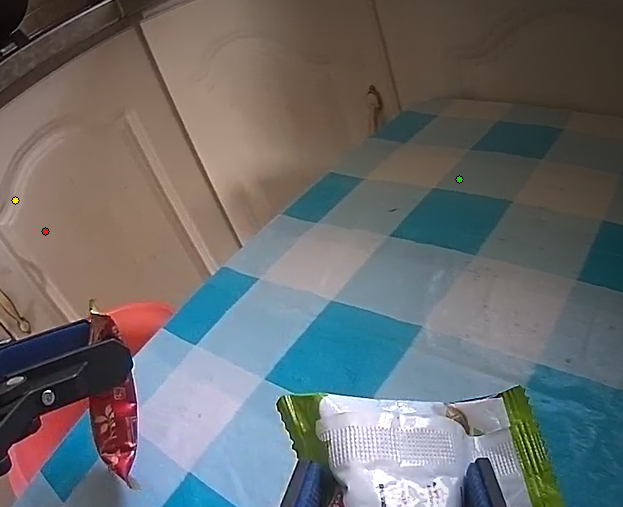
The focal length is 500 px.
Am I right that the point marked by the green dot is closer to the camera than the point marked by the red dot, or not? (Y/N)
Y
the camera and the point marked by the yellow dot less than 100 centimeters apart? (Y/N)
Y
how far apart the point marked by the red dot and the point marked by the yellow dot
~7 centimeters
